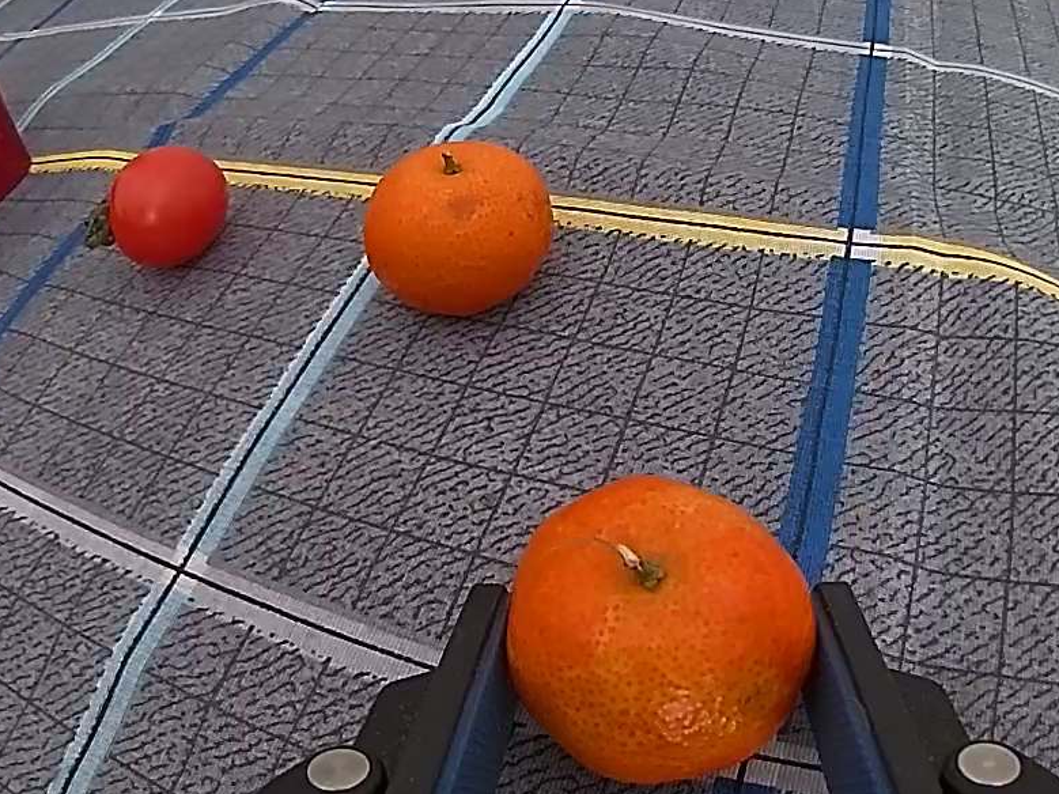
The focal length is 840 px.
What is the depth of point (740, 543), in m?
0.104
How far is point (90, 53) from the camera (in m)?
0.286
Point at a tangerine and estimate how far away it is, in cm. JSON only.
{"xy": [662, 628], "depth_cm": 9.5}
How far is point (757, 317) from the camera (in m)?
0.169
